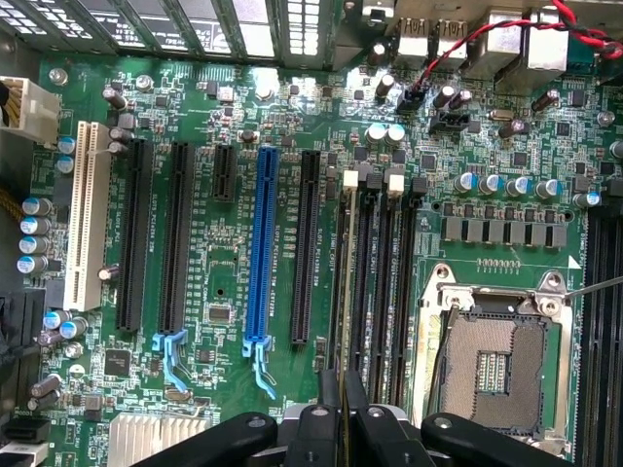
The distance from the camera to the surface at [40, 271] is 183 mm.
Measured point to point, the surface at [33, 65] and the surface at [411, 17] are 182 mm apart.
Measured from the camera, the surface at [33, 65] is 185 mm away.
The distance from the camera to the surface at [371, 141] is 188 mm.
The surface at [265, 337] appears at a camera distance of 181 mm.
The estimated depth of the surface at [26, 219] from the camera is 176 mm.
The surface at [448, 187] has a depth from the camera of 189 mm.
